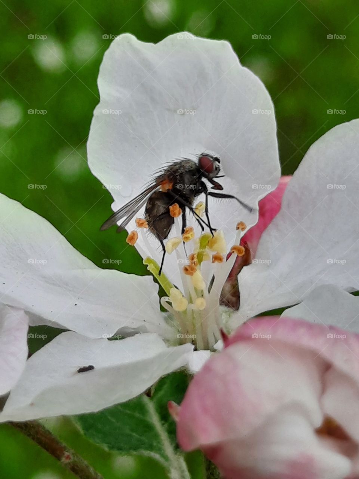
**Please compute the straight-line distance between the fly at pixel <172, 193> and the surface at <97, 383>.
A) 1.7 cm B) 3.7 cm**
A

**Report the depth value at the white flower at pixel <188, 126>.
A) 4.6 cm B) 3.1 cm C) 10.4 cm D) 7.0 cm**
D

**Based on this photo, what's the distance between the surface at <241, 101> and the surface at <265, 116>, in centimeters?**
0.2 cm

**In this picture, how far from the camera is the fly at pixel <172, 193>?
A) 2.1 cm B) 3.8 cm C) 6.9 cm**
C

**distance from camera to the surface at <97, 383>?
A) 1.3 cm B) 2.7 cm C) 5.8 cm D) 0.6 cm**
C

**The white flower at pixel <188, 126> to the surface at <63, 53>, how far, in centimeters?**
2.2 cm

**In this image, is the surface at <265, 116> over 3.5 cm away from the camera?
A) No B) Yes**
B

**What's the range from the camera to the surface at <63, 53>?
A) 5.1 cm B) 3.1 cm C) 8.7 cm D) 1.8 cm**
C

